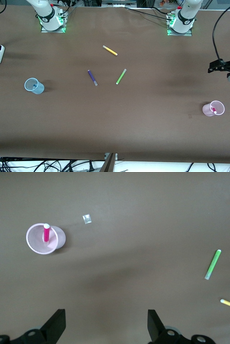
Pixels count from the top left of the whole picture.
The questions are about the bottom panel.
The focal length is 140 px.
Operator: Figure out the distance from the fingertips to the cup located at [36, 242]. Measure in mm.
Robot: 390 mm
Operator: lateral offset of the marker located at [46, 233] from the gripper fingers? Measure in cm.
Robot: 19.7 cm to the left
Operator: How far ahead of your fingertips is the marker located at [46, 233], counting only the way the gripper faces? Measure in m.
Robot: 0.256 m
